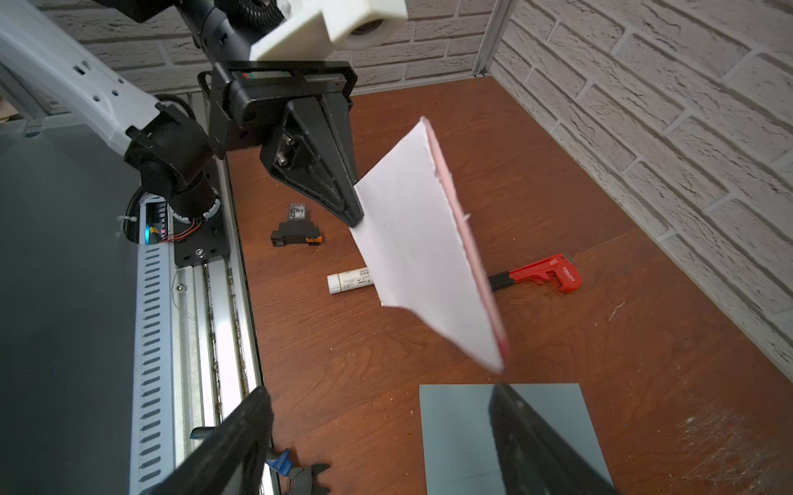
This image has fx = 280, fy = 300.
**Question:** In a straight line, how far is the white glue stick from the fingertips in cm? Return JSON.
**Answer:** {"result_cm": 30.7}

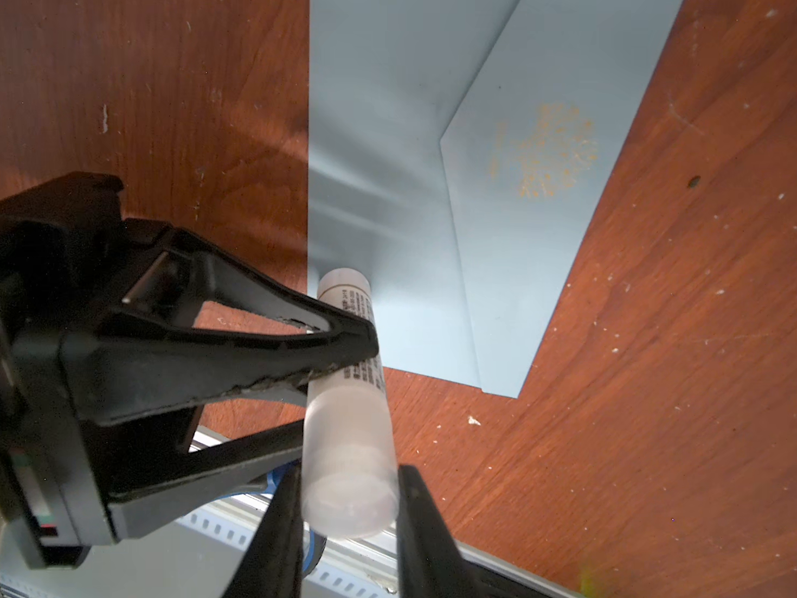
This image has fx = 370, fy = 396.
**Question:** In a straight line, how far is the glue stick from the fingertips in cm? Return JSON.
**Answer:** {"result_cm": 1.1}

